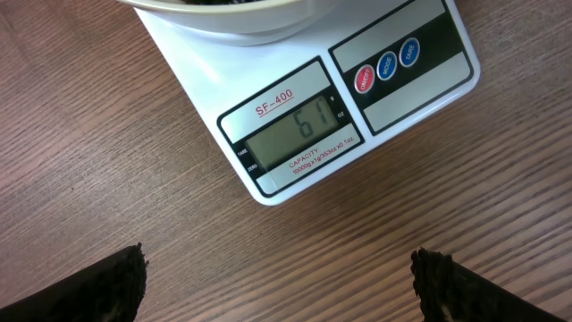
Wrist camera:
[request] Teleop check: in the wrist view, should I jog up or down to line up with the scale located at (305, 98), and how far? In mm, please.
[reply] That's 33 mm up, gripper frame.
[request] Along the gripper's forward direction, how far do the fingertips have left to the display? In mm, please.
[reply] 87 mm more.
[request] Vertical offset of the display w.r.t. gripper axis, gripper frame. In mm, please.
[reply] Shift 21 mm up to line up.
[request] Would a 150 mm advance of the TCP along its approach vector fall short of the scale?
[reply] no
[request] Give the lateral move that would center the gripper on the display. In mm, please.
[reply] About 14 mm right, I think.
[request] quick check: the scale left or right of the tool tip
[reply] Should be right.
